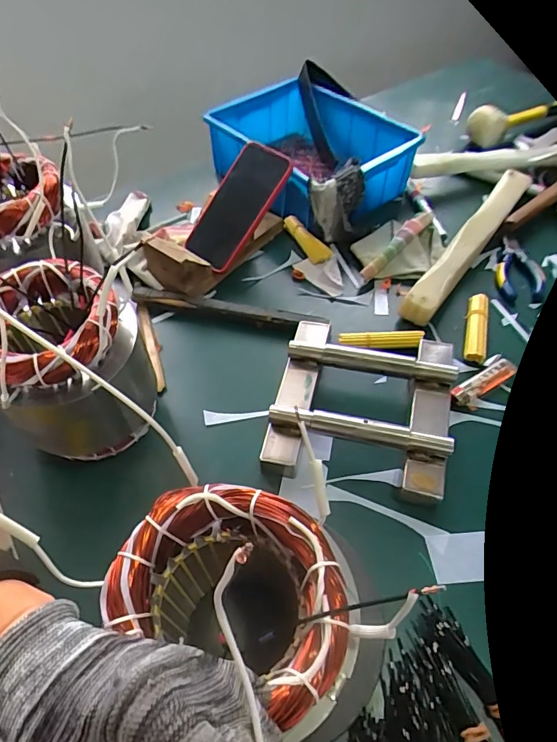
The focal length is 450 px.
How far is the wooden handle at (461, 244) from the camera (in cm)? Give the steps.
Edges: (522, 172), (406, 321)
Real size ≈ 25.4 cm
Apparent size = √((522 − 406)² + (321 − 172)²) = 189 px
Distance from the camera = focal length × real size / apparent size = 450 × 25.4 / 189 = 60.5 cm
